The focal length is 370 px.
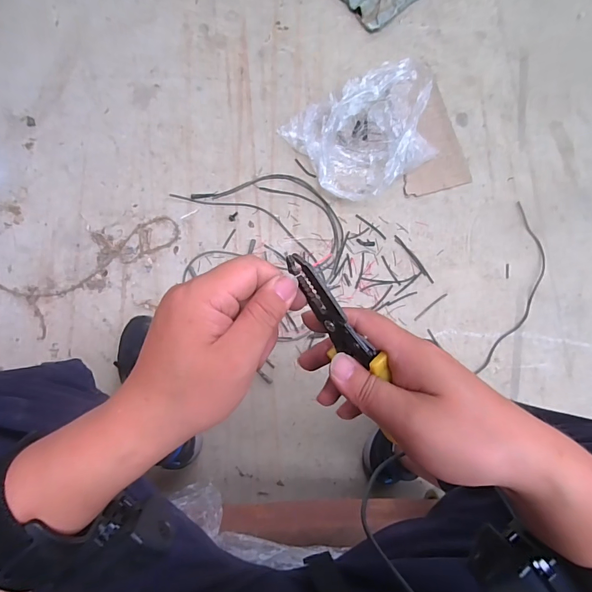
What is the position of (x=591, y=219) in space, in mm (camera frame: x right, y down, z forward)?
(692, -179, 869)

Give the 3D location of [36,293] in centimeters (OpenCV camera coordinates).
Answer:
(-50.2, -0.4, 71.7)

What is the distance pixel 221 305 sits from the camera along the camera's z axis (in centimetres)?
19.8

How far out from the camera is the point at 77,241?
2.414ft

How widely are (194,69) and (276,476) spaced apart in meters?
0.869

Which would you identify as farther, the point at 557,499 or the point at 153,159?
the point at 153,159

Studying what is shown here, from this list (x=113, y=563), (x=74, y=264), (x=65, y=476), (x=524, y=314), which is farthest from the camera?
(x=524, y=314)

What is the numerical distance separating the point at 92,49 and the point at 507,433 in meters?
1.000

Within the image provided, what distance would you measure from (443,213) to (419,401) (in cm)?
72.1

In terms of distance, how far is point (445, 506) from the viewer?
37.6cm

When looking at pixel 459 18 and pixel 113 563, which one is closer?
pixel 113 563

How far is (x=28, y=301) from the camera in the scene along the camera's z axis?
28.06 inches

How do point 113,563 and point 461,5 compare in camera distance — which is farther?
point 461,5

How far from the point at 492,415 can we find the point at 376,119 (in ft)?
2.474

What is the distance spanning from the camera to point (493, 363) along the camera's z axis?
0.800 m

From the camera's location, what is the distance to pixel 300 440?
72.9cm

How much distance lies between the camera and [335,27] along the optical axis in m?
0.853

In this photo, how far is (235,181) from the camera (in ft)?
2.570

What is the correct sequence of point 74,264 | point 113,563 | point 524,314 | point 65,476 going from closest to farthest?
point 65,476
point 113,563
point 74,264
point 524,314

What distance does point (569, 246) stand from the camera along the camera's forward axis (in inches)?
33.53

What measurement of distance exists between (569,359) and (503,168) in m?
0.454

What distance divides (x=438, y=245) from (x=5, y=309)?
890 millimetres

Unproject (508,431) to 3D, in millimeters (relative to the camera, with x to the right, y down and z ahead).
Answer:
(109, 69, 191)
